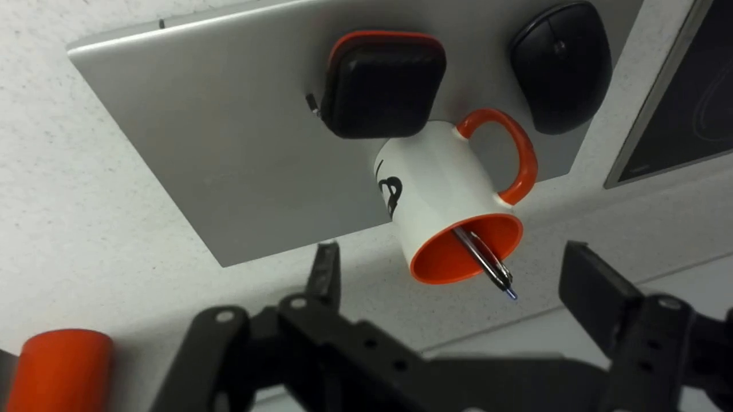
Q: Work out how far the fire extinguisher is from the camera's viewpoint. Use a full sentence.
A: This photo doesn't show any fire extinguisher.
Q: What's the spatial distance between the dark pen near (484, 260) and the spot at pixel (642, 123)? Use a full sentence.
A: A straight line from the dark pen near (484, 260) to the spot at pixel (642, 123) would be 25.2 cm long.
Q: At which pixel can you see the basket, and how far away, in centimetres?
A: I'd need a view that shows the basket, and this one doesn't.
